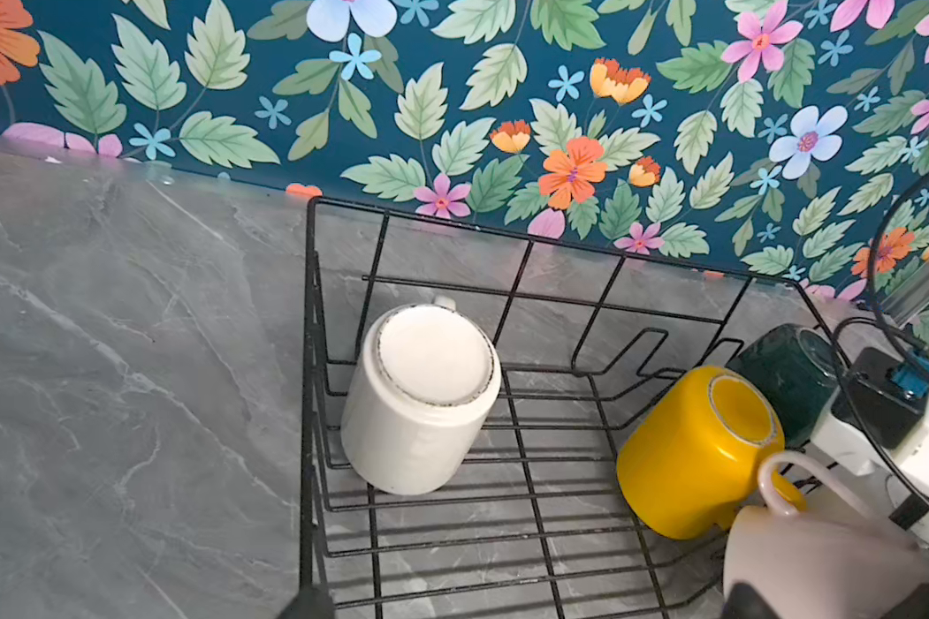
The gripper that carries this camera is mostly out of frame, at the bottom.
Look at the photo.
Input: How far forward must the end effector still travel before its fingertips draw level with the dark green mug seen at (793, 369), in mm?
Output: 301 mm.
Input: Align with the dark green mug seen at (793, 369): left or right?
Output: Right.
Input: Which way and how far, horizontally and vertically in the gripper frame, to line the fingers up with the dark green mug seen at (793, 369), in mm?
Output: Right: 190 mm and down: 167 mm.
